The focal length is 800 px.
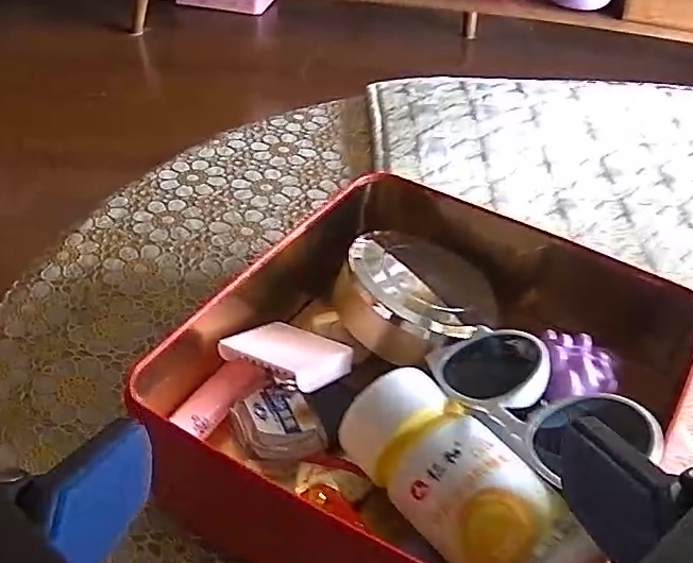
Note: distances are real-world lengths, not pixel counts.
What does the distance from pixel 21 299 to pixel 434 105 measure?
31.0 cm

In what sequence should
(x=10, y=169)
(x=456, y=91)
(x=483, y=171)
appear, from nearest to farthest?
(x=483, y=171) → (x=456, y=91) → (x=10, y=169)

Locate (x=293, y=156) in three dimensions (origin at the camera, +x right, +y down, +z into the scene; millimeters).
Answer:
(-35, -83, 525)

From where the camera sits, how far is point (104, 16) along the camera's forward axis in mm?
1888

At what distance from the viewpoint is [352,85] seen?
1658 millimetres

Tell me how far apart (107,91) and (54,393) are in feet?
4.551

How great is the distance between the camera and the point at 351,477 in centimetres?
30.6

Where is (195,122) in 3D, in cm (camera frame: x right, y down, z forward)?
(-29.8, -31.0, 152.5)

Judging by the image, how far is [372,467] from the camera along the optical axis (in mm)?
297

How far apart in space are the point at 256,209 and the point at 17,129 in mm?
1212

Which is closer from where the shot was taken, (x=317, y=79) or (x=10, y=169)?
(x=10, y=169)

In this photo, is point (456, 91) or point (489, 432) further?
point (456, 91)

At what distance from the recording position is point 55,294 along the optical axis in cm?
40.9

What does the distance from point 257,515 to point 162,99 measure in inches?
57.06

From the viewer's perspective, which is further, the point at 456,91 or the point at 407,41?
the point at 407,41

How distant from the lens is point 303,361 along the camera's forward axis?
0.325 m

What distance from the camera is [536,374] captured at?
294mm

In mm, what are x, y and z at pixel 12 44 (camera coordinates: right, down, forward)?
(-821, -573, 1769)

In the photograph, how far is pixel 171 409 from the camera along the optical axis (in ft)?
1.065

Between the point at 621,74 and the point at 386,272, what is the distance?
5.147ft

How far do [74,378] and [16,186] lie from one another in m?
1.111

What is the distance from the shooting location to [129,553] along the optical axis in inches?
11.64

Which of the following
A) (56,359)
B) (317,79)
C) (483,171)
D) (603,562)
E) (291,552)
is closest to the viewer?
(603,562)
